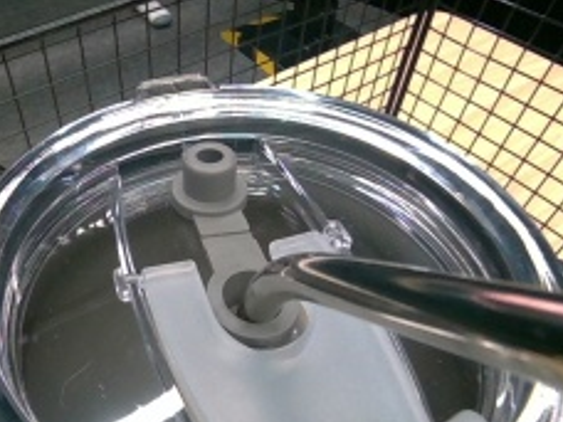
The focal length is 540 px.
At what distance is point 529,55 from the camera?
504 mm

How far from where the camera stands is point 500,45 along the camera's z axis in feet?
1.675

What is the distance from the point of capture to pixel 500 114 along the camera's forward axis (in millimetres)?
433

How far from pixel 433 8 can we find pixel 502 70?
0.215 m

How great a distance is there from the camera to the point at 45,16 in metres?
1.658

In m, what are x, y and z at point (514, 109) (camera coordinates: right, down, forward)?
(0.172, -0.075, 0.441)

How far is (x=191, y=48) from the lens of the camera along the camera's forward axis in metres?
1.543

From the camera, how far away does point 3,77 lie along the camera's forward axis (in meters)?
1.427

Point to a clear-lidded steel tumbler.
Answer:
(250, 356)

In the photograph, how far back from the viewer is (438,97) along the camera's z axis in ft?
1.441

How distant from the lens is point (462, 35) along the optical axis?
20.28 inches

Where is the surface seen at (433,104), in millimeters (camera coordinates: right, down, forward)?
(110, -78, 428)
